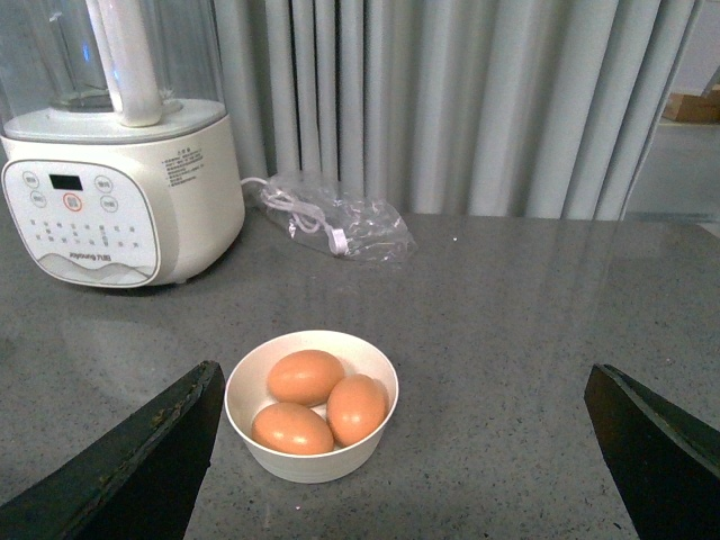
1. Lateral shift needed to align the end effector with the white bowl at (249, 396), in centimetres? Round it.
From here, 9 centimetres left.
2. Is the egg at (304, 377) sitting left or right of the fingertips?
Left, as far as I can tell.
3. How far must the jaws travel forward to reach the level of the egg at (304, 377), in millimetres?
It's 172 millimetres.
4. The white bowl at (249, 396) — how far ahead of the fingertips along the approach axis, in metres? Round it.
0.16 metres or so.
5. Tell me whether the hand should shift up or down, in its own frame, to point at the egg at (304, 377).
Shift down.
